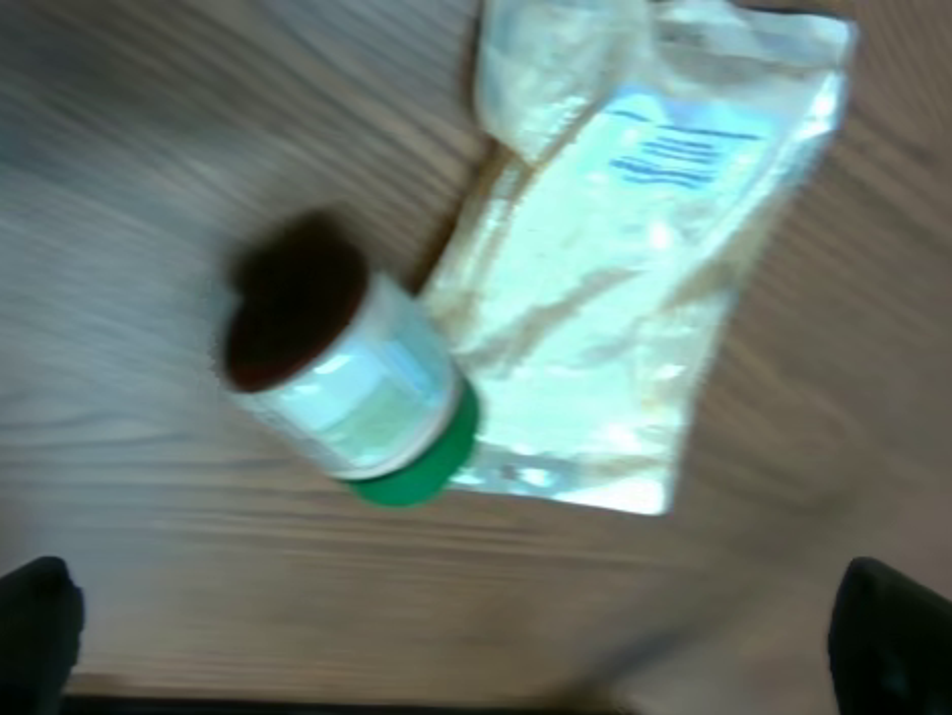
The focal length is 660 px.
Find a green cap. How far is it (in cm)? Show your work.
Location: (406, 486)
Edges: (375, 503), (478, 414)
Size in pixels = √((478 - 375)² + (503 - 414)²) = 136 px
True size ≈ 5.0 cm
Distance from the camera = focal length · true size / size in pixels = 660 · 5.0 / 136 = 24.3 cm
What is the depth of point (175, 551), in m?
0.325
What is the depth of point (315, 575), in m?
0.373
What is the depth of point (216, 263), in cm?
23.7
